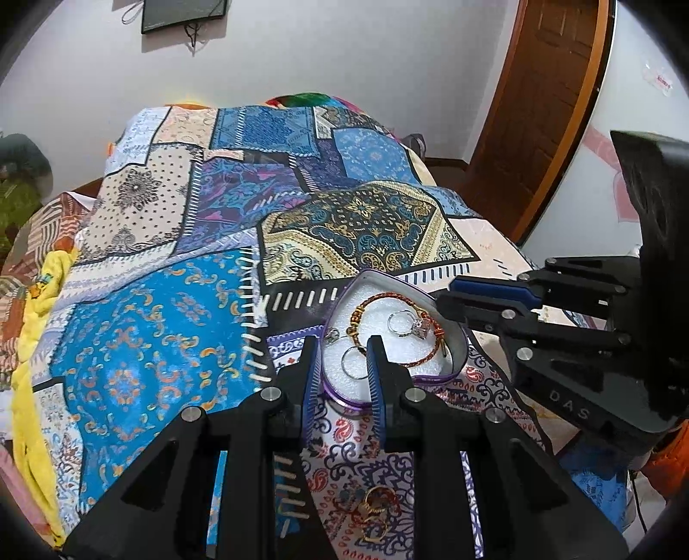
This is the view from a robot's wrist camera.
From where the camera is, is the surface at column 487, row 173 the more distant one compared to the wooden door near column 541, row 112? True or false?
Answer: True.
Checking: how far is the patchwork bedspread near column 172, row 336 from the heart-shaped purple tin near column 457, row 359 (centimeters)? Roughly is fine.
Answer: 22 centimeters.
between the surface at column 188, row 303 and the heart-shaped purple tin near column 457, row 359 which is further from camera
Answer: The surface at column 188, row 303.
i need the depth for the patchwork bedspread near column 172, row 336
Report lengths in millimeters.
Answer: 180 millimeters.
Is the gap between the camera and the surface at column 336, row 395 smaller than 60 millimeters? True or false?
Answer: False.
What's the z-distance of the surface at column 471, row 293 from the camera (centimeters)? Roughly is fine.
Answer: 14 centimeters.
